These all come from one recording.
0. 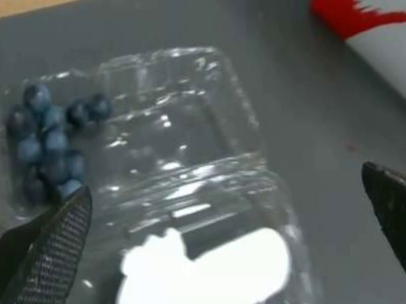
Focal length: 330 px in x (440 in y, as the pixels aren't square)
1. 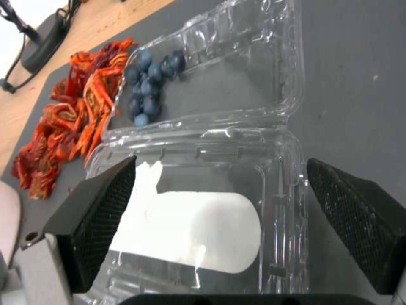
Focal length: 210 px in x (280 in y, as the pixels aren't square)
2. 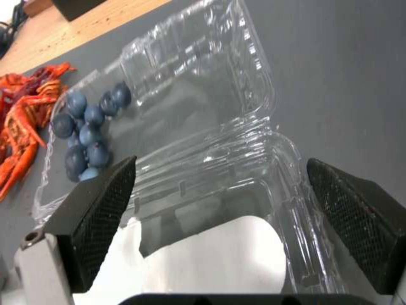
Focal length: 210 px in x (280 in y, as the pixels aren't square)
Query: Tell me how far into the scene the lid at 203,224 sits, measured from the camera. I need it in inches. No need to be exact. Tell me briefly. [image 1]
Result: Around 6 in.
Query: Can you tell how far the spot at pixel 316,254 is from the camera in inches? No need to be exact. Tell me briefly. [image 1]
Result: About 5 in from the camera.
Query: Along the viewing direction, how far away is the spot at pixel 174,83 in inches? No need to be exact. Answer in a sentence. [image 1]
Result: The depth is 10 in.
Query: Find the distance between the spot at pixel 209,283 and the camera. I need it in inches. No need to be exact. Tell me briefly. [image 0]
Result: Close to 8 in.
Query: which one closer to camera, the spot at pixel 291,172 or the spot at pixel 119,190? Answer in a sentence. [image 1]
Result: It looks like the spot at pixel 119,190 is nearer.
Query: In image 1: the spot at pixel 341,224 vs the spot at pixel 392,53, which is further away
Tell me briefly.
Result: The spot at pixel 392,53, by depth.
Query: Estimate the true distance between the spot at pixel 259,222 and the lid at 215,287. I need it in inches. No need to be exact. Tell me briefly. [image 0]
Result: Around 3 in.
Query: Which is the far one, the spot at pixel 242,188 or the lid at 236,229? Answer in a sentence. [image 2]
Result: That would be the spot at pixel 242,188.
